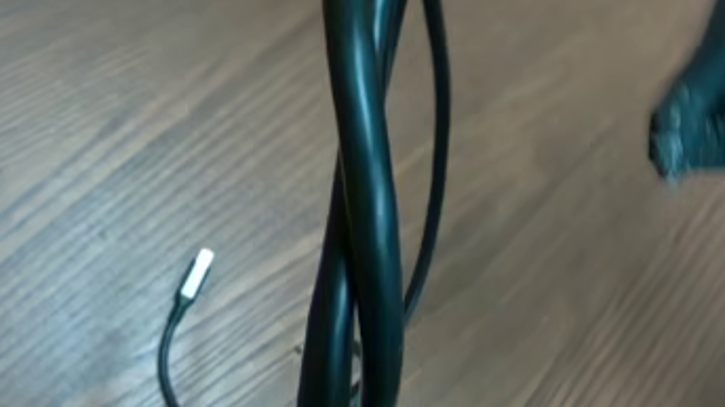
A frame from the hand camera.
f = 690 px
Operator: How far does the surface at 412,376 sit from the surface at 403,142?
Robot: Somewhere around 15.4 centimeters.
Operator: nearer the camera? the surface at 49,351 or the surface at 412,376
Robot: The surface at 49,351 is nearer the lens.
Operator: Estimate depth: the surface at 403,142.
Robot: It's 46.3 centimeters away.
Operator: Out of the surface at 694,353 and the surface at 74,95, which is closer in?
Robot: That would be the surface at 74,95.
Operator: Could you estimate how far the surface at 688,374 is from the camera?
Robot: 49.1 centimeters.
